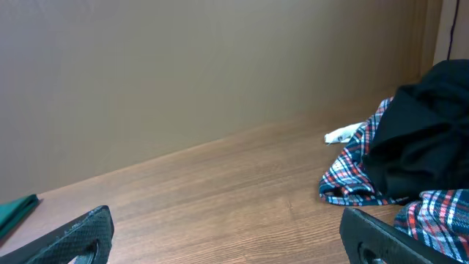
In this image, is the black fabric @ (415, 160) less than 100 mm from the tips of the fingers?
nope

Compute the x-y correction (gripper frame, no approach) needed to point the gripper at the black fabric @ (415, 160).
right by 224 mm / down by 81 mm

